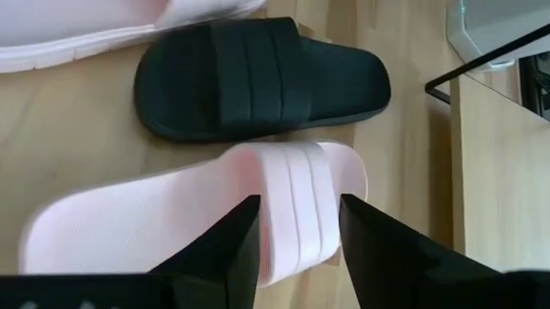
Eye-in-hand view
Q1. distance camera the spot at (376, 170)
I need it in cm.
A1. 33.2 centimeters

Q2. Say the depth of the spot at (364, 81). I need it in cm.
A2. 31.3 centimeters

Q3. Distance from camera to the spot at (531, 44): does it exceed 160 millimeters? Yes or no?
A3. Yes

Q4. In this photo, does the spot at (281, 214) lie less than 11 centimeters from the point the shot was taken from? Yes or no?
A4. No

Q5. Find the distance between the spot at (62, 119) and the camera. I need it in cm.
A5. 21.3 centimeters

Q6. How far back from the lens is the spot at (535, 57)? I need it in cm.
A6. 50.6 centimeters

